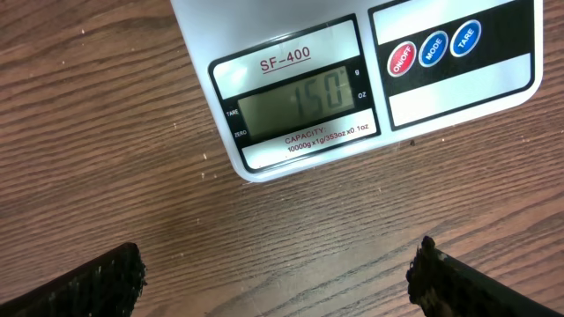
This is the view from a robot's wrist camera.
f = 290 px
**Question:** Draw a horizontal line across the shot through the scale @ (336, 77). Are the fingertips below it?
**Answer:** yes

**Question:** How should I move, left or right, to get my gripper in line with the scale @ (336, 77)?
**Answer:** right

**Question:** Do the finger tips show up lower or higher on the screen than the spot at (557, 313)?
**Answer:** higher

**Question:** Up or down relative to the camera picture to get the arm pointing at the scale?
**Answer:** up

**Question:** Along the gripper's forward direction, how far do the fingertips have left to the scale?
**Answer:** ~0.063 m

